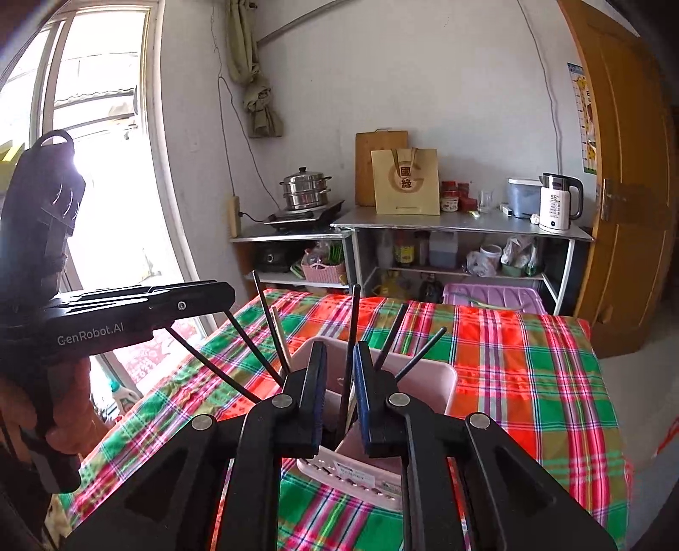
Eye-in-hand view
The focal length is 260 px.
i need the depth for pixel x=501, y=357
[centimeters] Format: JSON
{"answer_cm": 35.3}

i need the depth for pixel x=181, y=160
[centimeters] Format: JSON
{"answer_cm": 103.8}

i need the depth for pixel x=356, y=487
[centimeters] Format: JSON
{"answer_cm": 20.7}

i need the depth for pixel x=550, y=304
[centimeters] Format: JSON
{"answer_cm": 98.3}

i need the depth for pixel x=477, y=390
[centimeters] Format: JSON
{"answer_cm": 30.9}

i need the depth for pixel x=298, y=81
[centimeters] Format: JSON
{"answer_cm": 127.6}

how far is pixel x=477, y=390 from pixel x=550, y=304 in real life
[centimeters] Format: JSON
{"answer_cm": 109.8}

